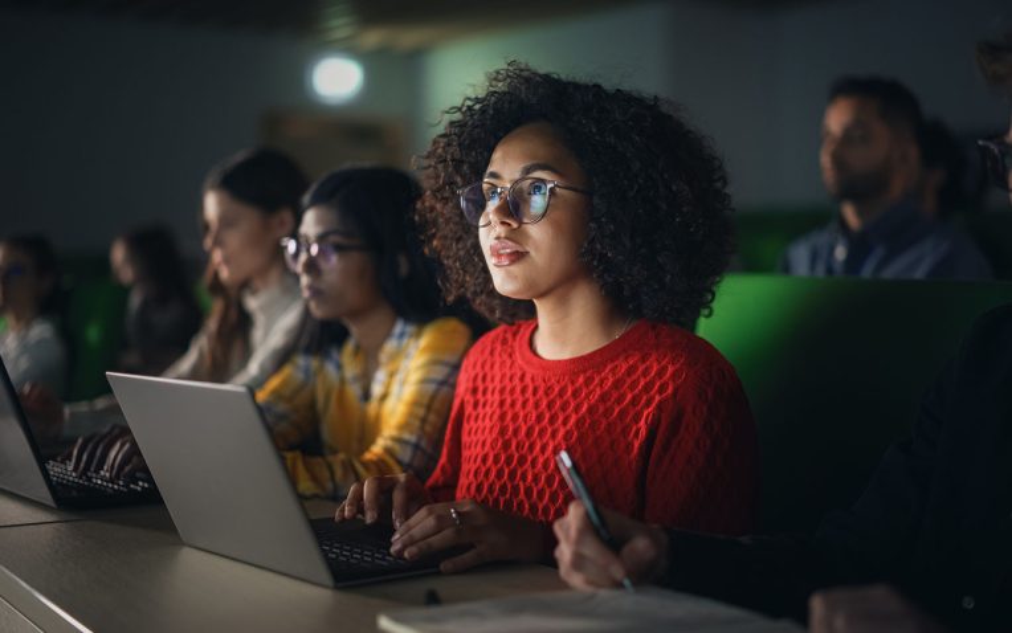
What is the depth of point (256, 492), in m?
1.06
